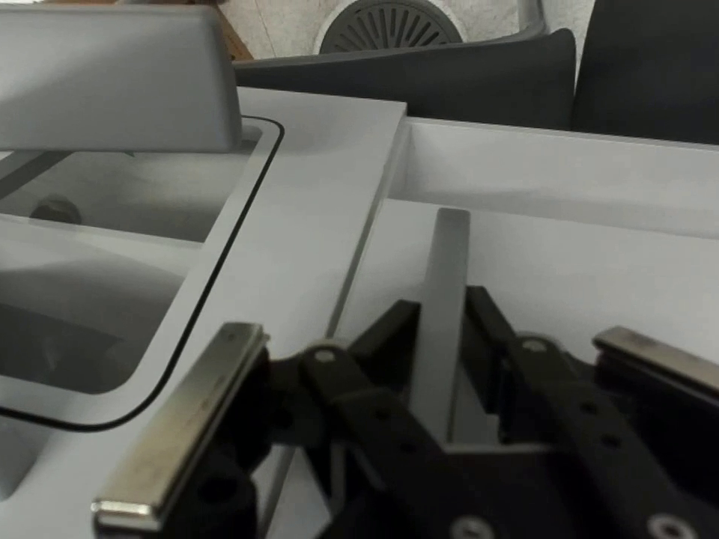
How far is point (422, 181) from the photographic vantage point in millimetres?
357

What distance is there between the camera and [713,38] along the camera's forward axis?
322mm

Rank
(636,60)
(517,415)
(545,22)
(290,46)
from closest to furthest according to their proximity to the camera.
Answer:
(517,415)
(636,60)
(545,22)
(290,46)

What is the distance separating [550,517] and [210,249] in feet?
0.565

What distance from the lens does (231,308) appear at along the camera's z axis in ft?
0.642

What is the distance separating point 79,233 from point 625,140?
11.71 inches

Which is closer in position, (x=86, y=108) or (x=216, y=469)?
(x=216, y=469)

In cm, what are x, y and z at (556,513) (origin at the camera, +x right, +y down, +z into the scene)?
(2.9, 3.7, 8.3)

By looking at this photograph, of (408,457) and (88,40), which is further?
(88,40)

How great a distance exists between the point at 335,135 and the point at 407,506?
25.5 centimetres

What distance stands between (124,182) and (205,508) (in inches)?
11.21

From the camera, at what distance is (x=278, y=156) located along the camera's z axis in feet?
0.929

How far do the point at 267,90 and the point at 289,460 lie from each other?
10.19 inches

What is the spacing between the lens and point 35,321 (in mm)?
296

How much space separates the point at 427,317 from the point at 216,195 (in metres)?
0.208

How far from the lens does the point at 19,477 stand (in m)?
0.140

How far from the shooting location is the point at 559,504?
3.34 inches

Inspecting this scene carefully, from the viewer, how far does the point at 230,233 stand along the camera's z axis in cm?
23.1

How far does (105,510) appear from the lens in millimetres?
80

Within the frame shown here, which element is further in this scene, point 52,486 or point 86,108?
point 86,108

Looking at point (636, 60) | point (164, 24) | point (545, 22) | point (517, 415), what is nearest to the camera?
point (517, 415)

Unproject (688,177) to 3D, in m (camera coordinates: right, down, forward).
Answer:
(0.188, -0.053, 0.320)

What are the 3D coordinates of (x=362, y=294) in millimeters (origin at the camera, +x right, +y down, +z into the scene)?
(1, 10, 212)
